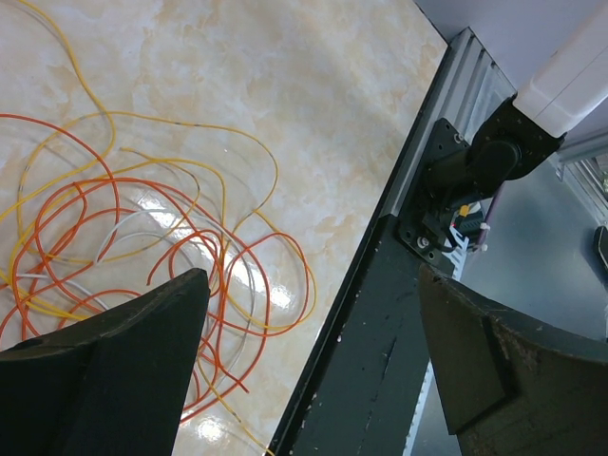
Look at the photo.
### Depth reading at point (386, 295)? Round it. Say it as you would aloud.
thirty-eight centimetres

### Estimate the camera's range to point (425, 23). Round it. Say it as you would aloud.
fifty-three centimetres

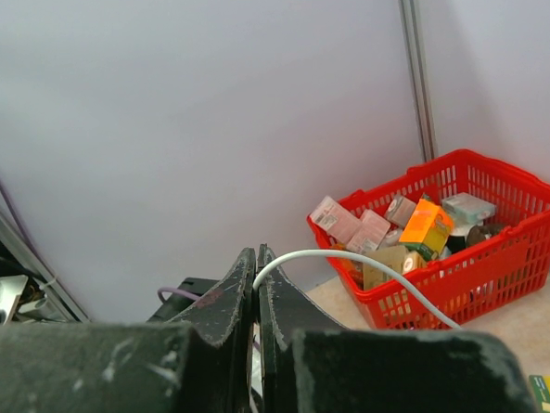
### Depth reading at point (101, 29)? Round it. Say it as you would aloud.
sixty-seven centimetres

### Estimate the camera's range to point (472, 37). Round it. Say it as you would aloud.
seventy-six centimetres

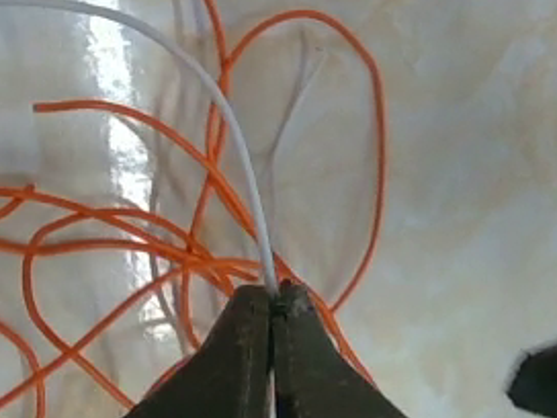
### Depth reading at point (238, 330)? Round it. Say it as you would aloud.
twelve centimetres

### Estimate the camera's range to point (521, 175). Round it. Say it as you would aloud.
twenty-six centimetres

